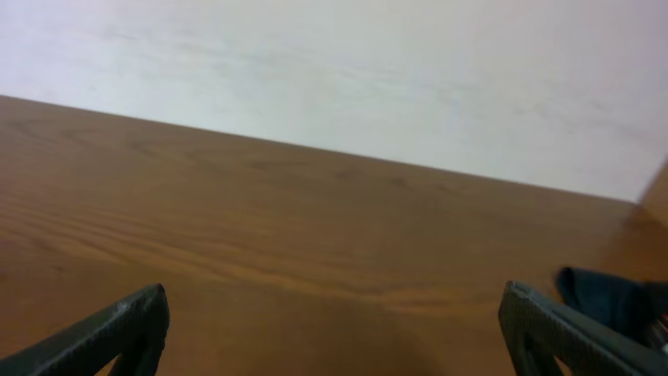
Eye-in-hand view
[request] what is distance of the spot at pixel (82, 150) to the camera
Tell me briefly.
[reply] The camera is 48.6 cm from the spot at pixel (82, 150).
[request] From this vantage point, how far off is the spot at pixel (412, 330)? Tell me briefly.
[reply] About 30.3 cm from the camera.
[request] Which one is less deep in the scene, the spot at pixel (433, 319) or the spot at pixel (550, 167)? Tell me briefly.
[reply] The spot at pixel (433, 319) is closer to the camera.
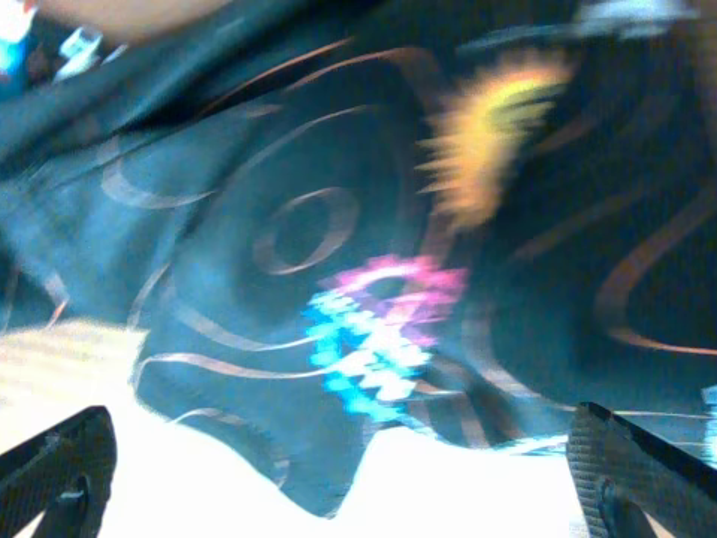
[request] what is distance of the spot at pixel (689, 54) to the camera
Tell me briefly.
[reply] The camera is 11.9 cm from the spot at pixel (689, 54).
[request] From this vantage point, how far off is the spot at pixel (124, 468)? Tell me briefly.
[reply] About 20.7 cm from the camera.
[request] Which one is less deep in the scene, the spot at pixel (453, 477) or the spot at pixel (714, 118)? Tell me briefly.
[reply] The spot at pixel (714, 118) is closer to the camera.
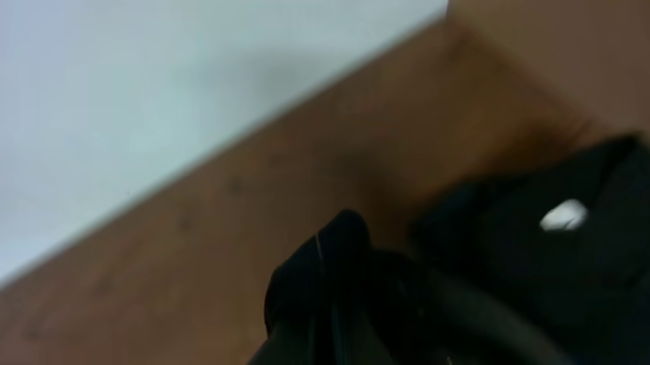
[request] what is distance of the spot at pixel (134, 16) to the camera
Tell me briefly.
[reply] The camera is 31.6 cm from the spot at pixel (134, 16).
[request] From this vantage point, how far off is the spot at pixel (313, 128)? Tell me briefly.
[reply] About 52.2 cm from the camera.
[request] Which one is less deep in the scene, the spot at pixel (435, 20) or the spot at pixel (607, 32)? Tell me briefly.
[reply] The spot at pixel (607, 32) is closer to the camera.
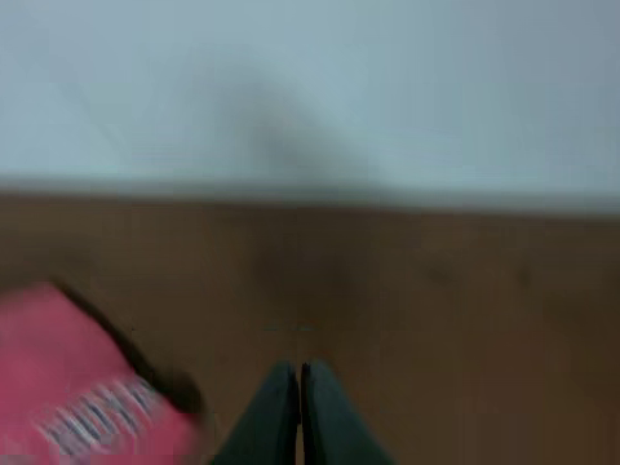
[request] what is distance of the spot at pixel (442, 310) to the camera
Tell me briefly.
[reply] The camera is 46.2 cm from the spot at pixel (442, 310).
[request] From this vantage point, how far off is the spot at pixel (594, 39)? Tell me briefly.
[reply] About 32.0 cm from the camera.
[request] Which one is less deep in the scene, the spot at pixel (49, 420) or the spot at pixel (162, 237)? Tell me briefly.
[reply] The spot at pixel (49, 420) is closer to the camera.
